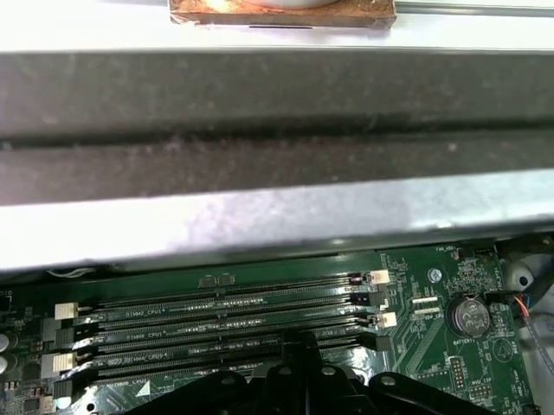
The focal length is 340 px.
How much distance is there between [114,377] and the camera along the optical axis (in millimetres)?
155

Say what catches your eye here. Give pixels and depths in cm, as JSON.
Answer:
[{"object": "case wall", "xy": [277, 130], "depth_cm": 3.1}]

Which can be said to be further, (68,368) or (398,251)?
(398,251)

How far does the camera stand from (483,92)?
0.035 metres

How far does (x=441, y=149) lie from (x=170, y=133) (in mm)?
26

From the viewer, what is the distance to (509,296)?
0.594 ft

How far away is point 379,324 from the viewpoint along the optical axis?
17.0cm

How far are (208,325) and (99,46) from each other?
0.185 m

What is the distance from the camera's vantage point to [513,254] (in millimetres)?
190

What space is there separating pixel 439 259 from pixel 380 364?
67 millimetres

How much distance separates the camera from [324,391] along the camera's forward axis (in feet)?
0.277

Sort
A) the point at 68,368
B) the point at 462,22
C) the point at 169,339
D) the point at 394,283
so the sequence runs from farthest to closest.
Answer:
1. the point at 462,22
2. the point at 394,283
3. the point at 169,339
4. the point at 68,368

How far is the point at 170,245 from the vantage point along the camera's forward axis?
28 mm

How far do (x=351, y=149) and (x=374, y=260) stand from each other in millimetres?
163

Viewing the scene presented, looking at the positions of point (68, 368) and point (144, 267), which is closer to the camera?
point (68, 368)

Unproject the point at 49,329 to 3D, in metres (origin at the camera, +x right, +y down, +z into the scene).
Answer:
(-0.099, 0.052, 0.149)

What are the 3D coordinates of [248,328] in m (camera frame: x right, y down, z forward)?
(-0.013, 0.057, 0.169)

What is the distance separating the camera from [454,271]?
0.633 feet
